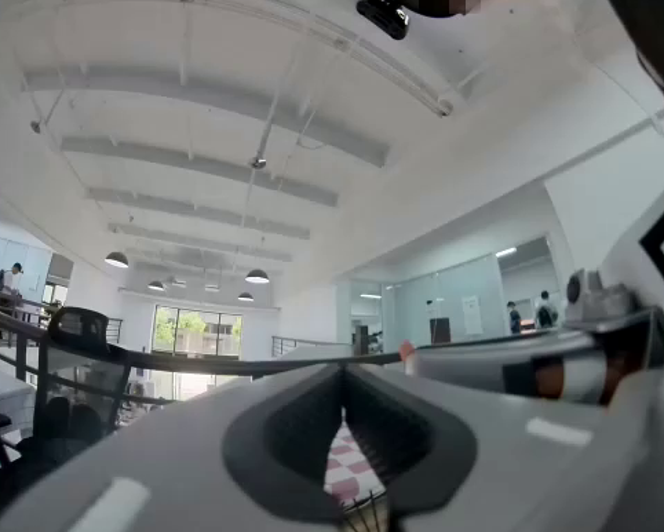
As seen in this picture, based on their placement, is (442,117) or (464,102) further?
(442,117)

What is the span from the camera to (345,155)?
2682 mm

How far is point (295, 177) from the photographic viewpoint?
11.548 ft

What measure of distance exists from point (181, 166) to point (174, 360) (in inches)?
132.41

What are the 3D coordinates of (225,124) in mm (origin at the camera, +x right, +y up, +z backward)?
(-1477, 1934, -2352)

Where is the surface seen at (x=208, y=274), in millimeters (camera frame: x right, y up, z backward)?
(-3906, -295, -6062)

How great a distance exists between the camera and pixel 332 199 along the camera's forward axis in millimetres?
4101

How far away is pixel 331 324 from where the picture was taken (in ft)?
13.63

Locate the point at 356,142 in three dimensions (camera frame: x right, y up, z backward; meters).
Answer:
(0.333, 1.737, -2.652)

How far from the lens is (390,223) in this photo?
9.145 ft

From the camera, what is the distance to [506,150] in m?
1.36

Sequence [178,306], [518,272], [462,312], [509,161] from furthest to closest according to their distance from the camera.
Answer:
[178,306] > [518,272] > [462,312] > [509,161]

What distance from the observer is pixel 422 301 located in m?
4.22

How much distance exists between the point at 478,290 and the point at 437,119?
281.3 cm

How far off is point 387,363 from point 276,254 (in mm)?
5275

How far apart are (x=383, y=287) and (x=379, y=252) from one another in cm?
220.3

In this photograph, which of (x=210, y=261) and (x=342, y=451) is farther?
(x=210, y=261)

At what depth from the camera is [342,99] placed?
2.05 m

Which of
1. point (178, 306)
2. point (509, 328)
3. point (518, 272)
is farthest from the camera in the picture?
point (178, 306)

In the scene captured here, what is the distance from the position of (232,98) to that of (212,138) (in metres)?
0.88

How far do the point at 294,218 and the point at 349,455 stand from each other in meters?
4.65

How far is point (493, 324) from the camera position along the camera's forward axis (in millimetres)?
2841

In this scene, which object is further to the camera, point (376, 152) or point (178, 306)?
point (178, 306)
